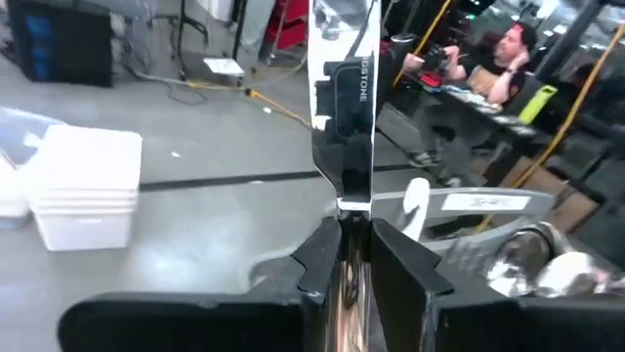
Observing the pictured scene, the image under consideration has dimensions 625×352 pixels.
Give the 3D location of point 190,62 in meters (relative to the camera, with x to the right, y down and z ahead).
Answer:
(-1.160, -1.091, 2.929)

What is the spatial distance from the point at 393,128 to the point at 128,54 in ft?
8.30

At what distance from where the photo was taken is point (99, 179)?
43.05 inches

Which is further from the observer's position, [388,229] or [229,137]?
[229,137]

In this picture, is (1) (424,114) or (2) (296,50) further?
(2) (296,50)

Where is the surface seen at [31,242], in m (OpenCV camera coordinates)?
(-1.058, 0.233, 1.167)

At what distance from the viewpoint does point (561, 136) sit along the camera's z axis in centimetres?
201.9

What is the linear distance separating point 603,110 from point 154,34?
13.733 feet

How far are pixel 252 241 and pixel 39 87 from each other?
1744mm

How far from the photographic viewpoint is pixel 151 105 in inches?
89.08

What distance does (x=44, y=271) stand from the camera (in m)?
1.10

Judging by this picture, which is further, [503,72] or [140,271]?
[503,72]

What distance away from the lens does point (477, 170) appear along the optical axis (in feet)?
8.44

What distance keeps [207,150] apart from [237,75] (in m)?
1.18

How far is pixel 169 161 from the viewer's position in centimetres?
183.7

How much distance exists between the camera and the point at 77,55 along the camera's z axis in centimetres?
206.3

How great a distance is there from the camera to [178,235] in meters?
1.45
